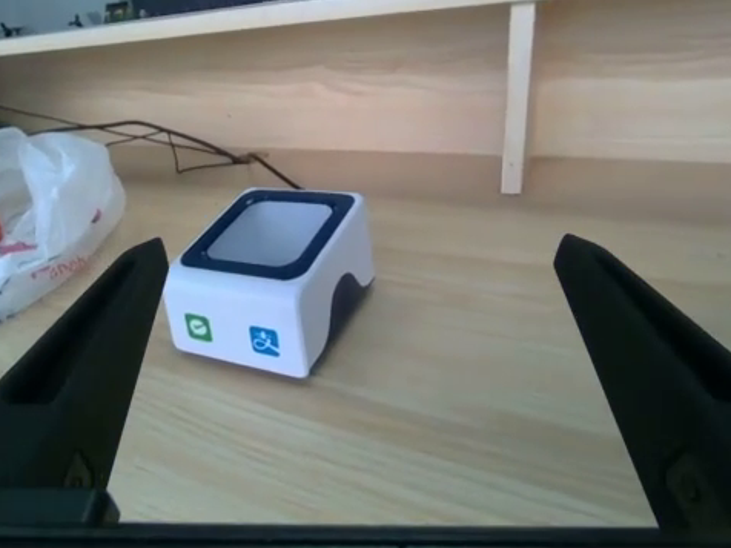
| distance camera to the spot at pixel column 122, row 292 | 9.4 cm |
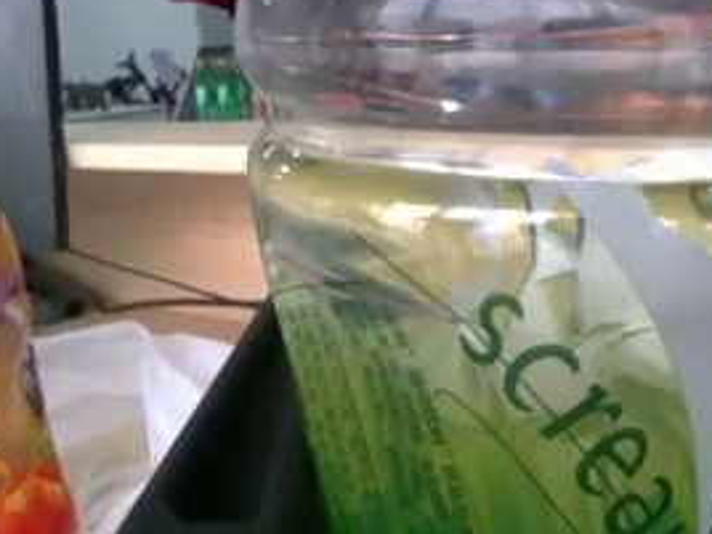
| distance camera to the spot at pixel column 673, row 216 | 6.9 cm |
